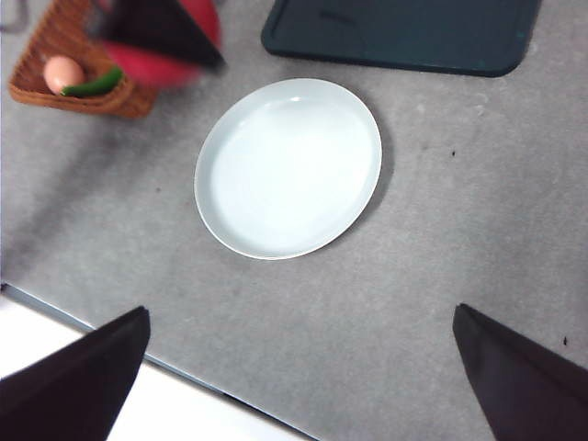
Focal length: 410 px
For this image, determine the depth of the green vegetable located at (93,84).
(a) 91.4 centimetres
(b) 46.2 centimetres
(b)
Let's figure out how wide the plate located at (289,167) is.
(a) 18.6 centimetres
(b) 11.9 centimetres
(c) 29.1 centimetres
(a)
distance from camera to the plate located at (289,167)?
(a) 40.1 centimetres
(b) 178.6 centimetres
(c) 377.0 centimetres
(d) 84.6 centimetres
(a)
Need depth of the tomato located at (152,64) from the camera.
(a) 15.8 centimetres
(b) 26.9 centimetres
(b)
